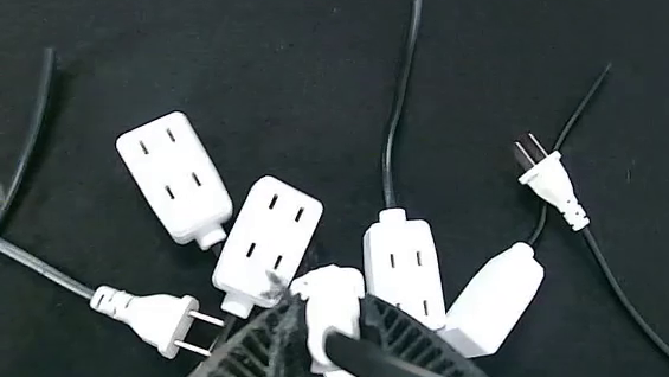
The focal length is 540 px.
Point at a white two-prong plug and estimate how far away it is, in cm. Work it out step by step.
Pixel: (161, 318)
Endpoints: (141, 338), (170, 295)
Size in the image = √((170 - 141)² + (338 - 295)²) = 52 px
Physical size ≈ 2.0 cm
Depth = focal length · physical size / size in the image = 540 · 2.0 / 52 = 20.8 cm
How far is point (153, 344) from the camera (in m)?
0.211
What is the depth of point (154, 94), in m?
0.249
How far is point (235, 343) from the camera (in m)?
0.112
